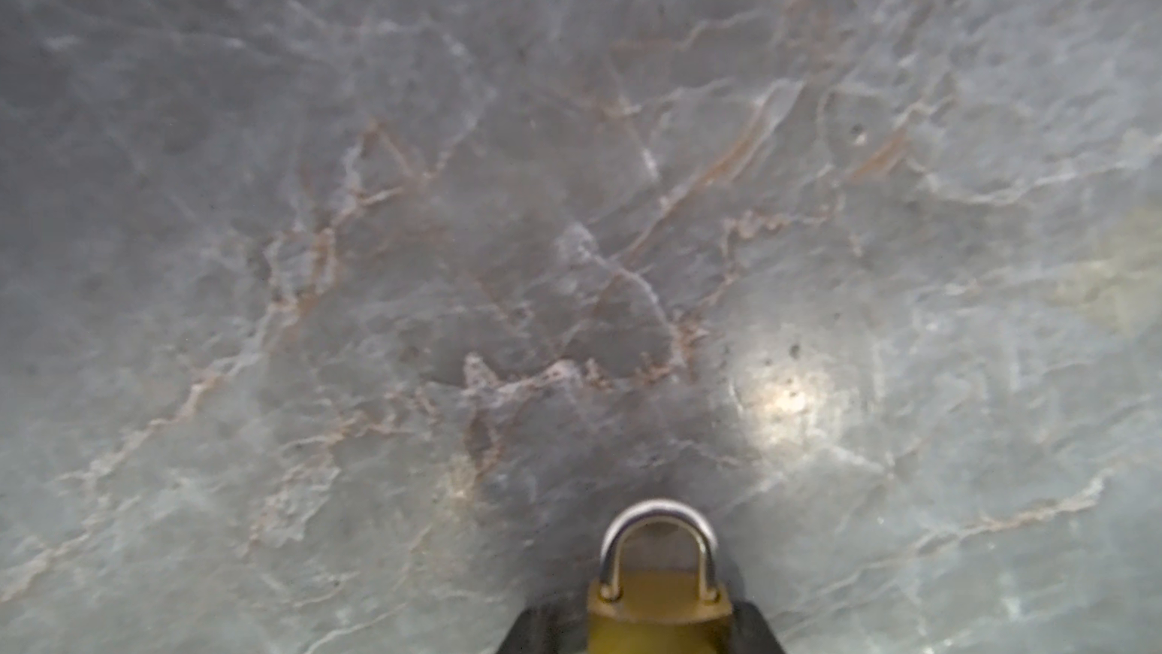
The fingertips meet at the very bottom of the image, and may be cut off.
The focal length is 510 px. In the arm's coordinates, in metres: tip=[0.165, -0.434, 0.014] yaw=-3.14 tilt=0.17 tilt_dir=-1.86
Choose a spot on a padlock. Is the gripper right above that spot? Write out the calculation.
Padlock: at (660, 614)
Spot straight below the gripper: (623, 642)
Offset right in the image ~ 0.006 m
Offset up in the image ~ 0.010 m
Image right, in the arm's axes = (cos(yaw), sin(yaw)) = (cos(-3.14), sin(-3.14)) = (-1.000, -0.002)
Image up, in the arm's axes = (-sin(yaw), cos(yaw)) = (0.002, -1.000)
Move = offset right * image right + offset up * image up = 0.006 * (-1.000, -0.002) + 0.010 * (0.002, -1.000) = (-0.006, -0.010) m
Goal = tip + move = (0.165, -0.434) + (-0.006, -0.010) = (0.159, -0.444) m
Distance to move = sqrt((-0.006)**2 + (-0.010)**2) = 0.012 m
Lined up (within 0.02 m)? 0.012 < 0.02, so yes
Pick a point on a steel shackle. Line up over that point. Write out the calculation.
Steel shackle: at (655, 511)
Spot straight below the gripper: (623, 642)
Offset right in the image ~ 0.006 m
Offset up in the image ~ 0.025 m
Image right, in the arm's axes = (cos(yaw), sin(yaw)) = (cos(-3.14), sin(-3.14)) = (-1.000, -0.002)
Image up, in the arm's axes = (-sin(yaw), cos(yaw)) = (0.002, -1.000)
Move = offset right * image right + offset up * image up = 0.006 * (-1.000, -0.002) + 0.025 * (0.002, -1.000) = (-0.006, -0.025) m
Goal = tip + move = (0.165, -0.434) + (-0.006, -0.025) = (0.159, -0.459) m
Distance to move = sqrt((-0.006)**2 + (-0.025)**2) = 0.026 m
Lined up before the move (within 0.02 m)? 0.026 >= 0.02, so no
